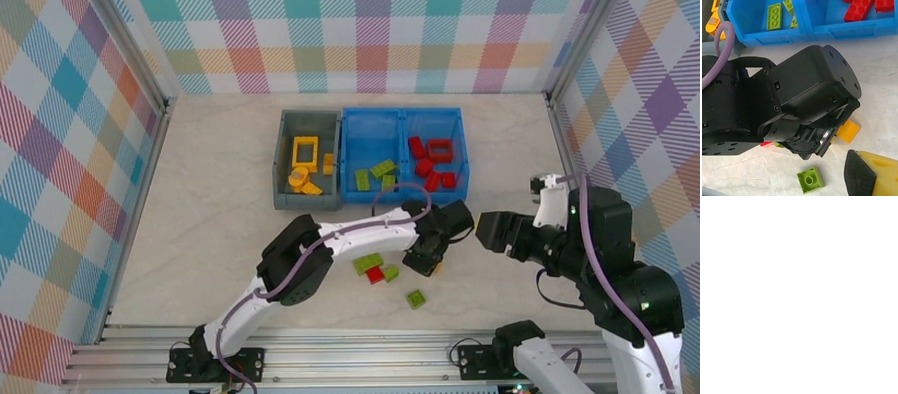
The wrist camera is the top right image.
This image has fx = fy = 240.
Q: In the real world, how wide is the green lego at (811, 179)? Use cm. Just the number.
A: 3.7
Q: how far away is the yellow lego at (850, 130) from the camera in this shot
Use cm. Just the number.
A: 37.4
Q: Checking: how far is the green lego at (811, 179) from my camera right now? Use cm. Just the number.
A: 37.6
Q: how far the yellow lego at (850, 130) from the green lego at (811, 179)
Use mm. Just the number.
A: 97
